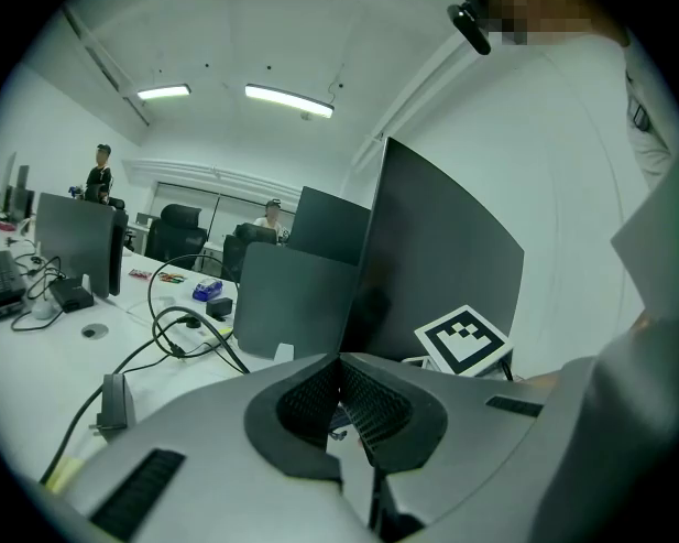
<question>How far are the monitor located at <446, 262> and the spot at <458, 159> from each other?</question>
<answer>1465 millimeters</answer>
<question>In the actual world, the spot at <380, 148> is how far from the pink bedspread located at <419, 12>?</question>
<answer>no pink bedspread in view</answer>
